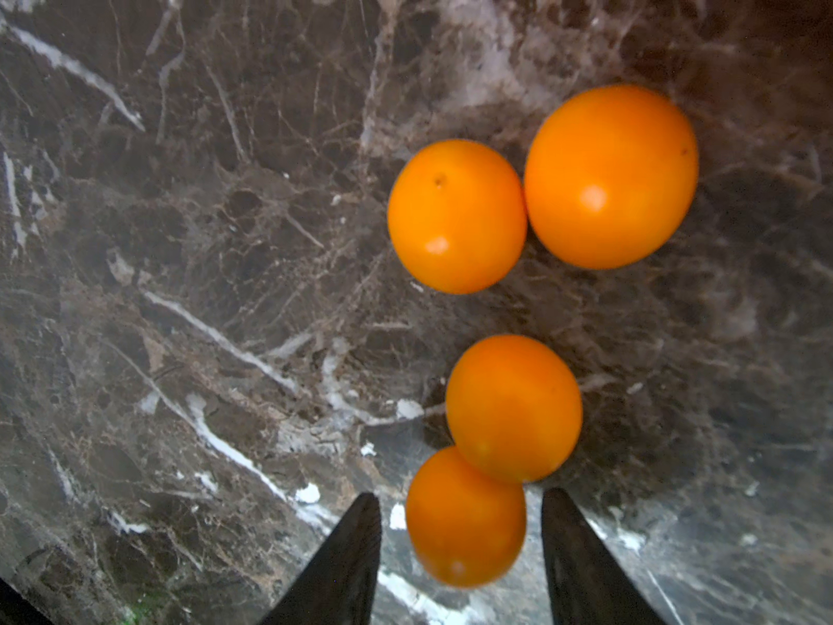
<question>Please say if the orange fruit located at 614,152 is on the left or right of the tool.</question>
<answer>From what I can see, right.</answer>
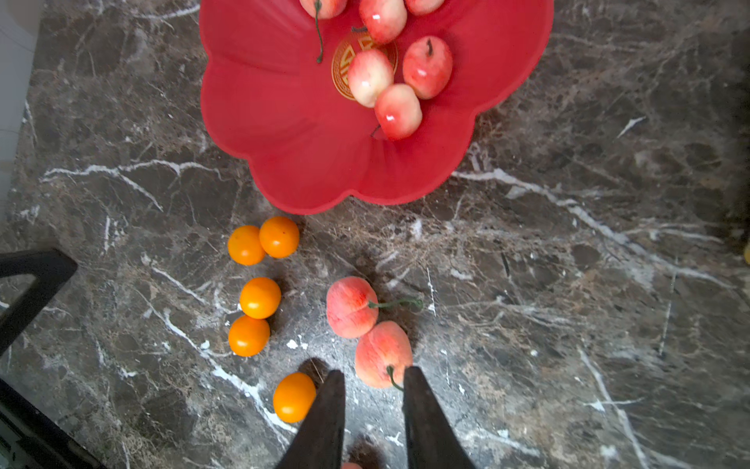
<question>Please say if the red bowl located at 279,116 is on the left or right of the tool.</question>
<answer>From what I can see, left.</answer>
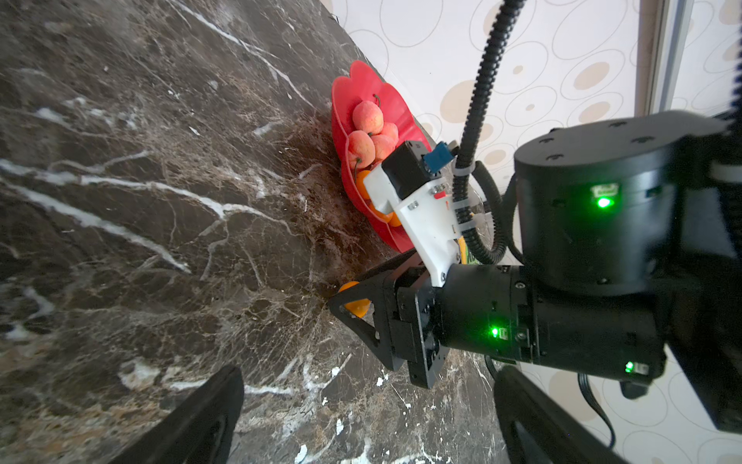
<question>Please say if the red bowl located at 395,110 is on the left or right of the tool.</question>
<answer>From what I can see, right.</answer>
